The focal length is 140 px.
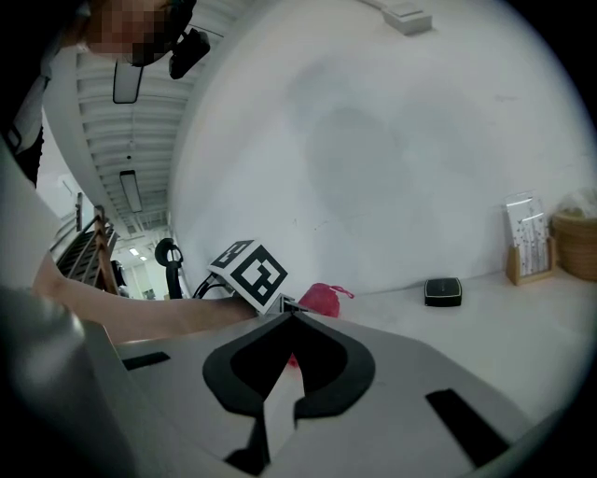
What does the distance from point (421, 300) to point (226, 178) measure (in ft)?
2.487

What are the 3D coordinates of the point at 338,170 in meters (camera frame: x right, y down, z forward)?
(0.089, -0.156, 0.285)

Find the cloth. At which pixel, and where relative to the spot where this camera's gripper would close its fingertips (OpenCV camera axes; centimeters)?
[320, 299], offset (4.9, 5.4, 14.2)

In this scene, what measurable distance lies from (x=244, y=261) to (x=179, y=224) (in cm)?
202.5

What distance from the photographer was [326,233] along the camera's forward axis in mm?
339

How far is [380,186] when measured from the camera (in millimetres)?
243

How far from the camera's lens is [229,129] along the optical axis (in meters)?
0.478

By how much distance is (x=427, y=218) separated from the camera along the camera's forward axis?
8.01 inches

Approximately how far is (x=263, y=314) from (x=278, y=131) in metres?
0.447

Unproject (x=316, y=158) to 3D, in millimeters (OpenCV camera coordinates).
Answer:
(45, -198, 305)

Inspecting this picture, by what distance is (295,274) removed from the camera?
1.432 feet

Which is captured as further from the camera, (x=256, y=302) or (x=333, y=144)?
(x=333, y=144)

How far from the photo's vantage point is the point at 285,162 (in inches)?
14.15

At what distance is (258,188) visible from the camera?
1.465 ft

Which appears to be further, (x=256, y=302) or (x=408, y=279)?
(x=408, y=279)

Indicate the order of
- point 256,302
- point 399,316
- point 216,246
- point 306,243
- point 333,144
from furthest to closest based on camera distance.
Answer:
point 216,246 → point 306,243 → point 333,144 → point 399,316 → point 256,302

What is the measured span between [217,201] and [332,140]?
2.036 feet

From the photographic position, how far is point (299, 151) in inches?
12.85
